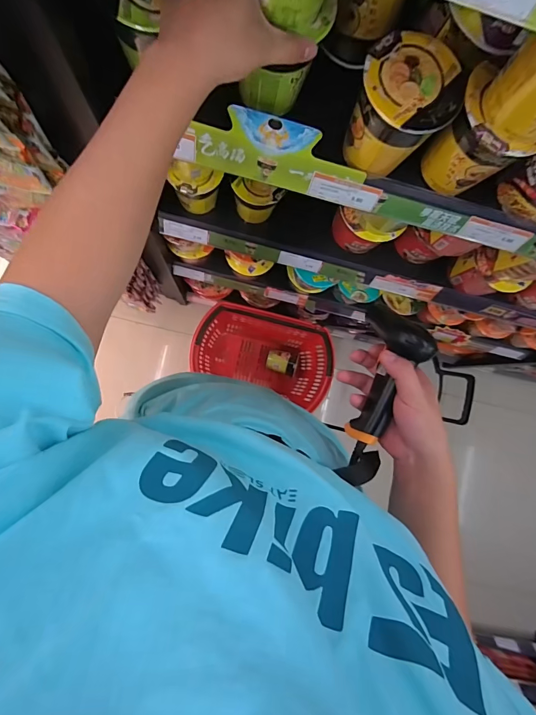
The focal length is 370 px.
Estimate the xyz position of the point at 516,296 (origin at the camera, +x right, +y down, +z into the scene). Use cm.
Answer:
(54.5, -13.5, 80.7)

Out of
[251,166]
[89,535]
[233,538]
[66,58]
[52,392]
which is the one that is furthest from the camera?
[251,166]

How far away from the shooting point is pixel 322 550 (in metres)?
0.26

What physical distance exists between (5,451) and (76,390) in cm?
6.6

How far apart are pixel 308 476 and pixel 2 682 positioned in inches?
8.80

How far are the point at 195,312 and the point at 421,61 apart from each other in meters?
1.23

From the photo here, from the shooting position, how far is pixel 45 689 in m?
0.15

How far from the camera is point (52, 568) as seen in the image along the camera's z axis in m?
0.18

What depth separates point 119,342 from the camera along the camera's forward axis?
134.0cm

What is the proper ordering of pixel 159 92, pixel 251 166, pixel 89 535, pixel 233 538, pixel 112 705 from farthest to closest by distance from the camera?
pixel 251 166, pixel 159 92, pixel 233 538, pixel 89 535, pixel 112 705

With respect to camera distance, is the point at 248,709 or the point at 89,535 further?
the point at 89,535

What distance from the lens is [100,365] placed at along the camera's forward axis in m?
1.29

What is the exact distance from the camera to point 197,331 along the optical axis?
119.0 centimetres

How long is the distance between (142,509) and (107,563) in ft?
0.12

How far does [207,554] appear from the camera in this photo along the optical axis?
0.692 feet

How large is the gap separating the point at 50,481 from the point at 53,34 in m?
0.39

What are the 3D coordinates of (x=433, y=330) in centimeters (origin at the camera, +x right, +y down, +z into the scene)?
(51.6, -8.3, 114.4)

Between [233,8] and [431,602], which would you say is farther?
[233,8]

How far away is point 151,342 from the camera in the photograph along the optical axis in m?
1.42

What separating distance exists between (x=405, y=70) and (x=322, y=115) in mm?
346

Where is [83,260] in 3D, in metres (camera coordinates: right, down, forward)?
(-0.156, -0.082, 0.311)

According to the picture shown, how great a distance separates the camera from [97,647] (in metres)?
0.17

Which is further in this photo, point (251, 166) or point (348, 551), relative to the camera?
point (251, 166)
